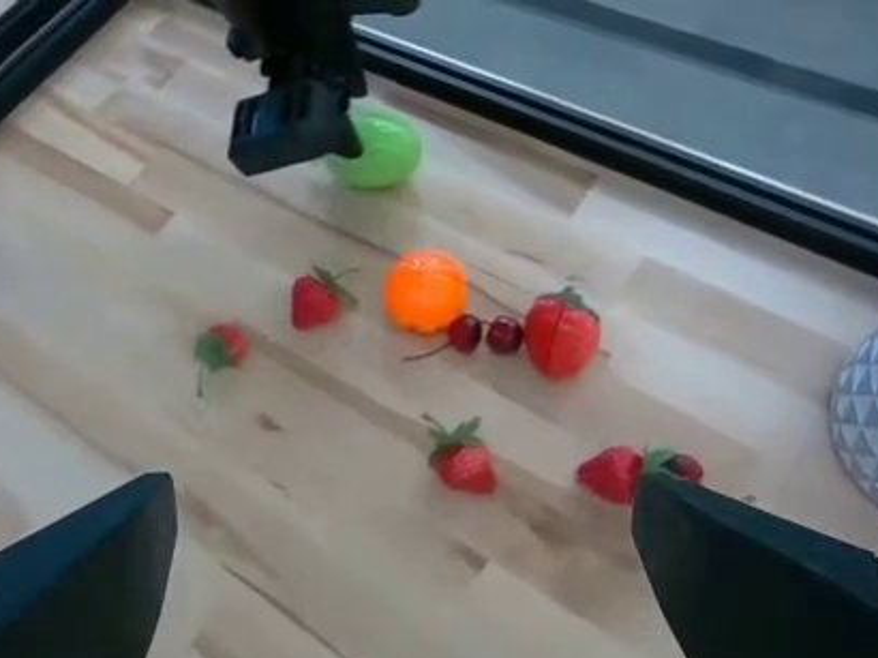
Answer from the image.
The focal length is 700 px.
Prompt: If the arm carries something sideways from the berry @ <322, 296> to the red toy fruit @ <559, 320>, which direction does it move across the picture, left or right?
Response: Right.

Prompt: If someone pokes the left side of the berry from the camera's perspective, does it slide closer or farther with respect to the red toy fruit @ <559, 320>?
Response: Closer.

